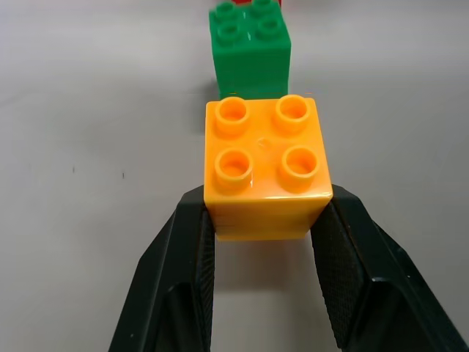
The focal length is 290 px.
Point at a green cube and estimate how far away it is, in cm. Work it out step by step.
Location: (251, 44)
Opposite edges: (212, 53), (290, 47)
Size in pixels = √((290 − 212)² + (53 − 47)²) = 78 px
True size ≈ 3.1 cm
Depth = focal length × true size / size in pixels = 290 × 3.1 / 78 = 11.5 cm
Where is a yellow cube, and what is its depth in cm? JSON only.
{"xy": [267, 188], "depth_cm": 7.5}
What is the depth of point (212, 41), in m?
0.12
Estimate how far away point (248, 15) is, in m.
0.13
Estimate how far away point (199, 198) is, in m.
0.08
